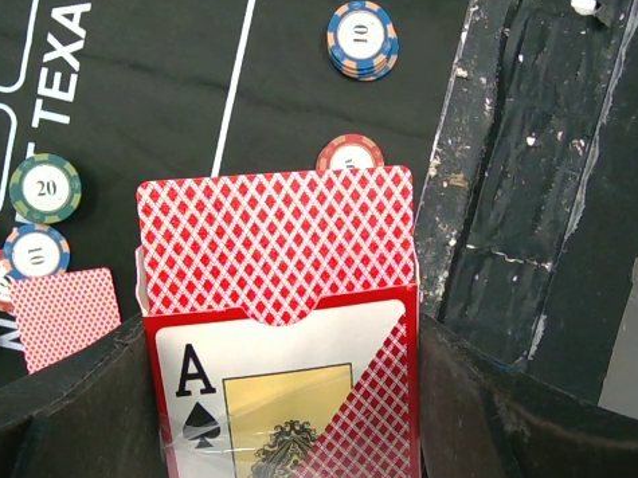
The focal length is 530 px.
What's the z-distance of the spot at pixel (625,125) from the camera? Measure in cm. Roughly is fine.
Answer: 35 cm
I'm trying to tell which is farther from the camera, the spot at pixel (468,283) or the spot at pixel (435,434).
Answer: the spot at pixel (468,283)
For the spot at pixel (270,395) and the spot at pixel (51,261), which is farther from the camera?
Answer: the spot at pixel (51,261)
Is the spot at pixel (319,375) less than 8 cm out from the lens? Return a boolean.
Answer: false
